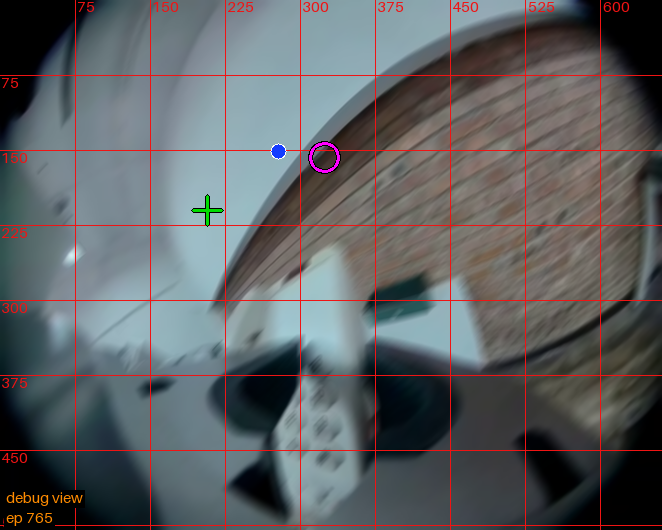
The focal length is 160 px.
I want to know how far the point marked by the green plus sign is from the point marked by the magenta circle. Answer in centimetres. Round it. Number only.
92
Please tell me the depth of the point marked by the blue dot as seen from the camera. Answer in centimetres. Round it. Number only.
48
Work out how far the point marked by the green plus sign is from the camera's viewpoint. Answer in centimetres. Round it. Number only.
90
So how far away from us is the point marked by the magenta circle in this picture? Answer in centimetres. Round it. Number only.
56
